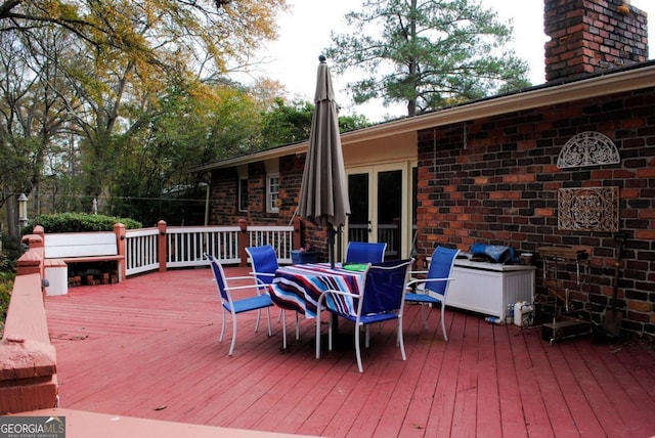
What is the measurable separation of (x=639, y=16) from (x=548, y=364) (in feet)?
15.5

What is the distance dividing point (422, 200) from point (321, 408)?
398 centimetres

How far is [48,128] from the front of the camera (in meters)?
14.3

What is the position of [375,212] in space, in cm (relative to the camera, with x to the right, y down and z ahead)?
(77, -11, 745)

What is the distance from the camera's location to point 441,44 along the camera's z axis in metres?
14.7

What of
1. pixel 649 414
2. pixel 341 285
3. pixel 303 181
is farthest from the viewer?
pixel 303 181

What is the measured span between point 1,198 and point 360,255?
11.1m

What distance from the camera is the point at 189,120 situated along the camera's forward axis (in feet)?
44.9

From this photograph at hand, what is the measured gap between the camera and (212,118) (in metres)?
14.1

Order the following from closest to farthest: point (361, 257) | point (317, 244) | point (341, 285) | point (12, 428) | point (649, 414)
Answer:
point (12, 428) < point (649, 414) < point (341, 285) < point (361, 257) < point (317, 244)

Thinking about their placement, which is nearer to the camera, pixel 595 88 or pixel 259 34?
pixel 595 88

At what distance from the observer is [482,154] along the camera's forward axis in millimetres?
5445

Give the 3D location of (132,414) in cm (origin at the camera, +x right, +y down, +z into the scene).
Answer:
(-116, 116, 274)

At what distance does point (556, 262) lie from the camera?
15.4 ft

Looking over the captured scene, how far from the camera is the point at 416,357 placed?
3.78m

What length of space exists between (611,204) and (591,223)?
0.26m

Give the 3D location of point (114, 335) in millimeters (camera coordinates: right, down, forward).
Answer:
(-2052, 1117, 4445)

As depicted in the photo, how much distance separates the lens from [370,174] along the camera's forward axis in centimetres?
754

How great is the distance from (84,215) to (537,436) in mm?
8106

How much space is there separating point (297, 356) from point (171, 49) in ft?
28.1

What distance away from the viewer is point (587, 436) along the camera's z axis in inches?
96.1

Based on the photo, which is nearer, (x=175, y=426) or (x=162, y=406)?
(x=175, y=426)

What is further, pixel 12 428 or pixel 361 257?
pixel 361 257
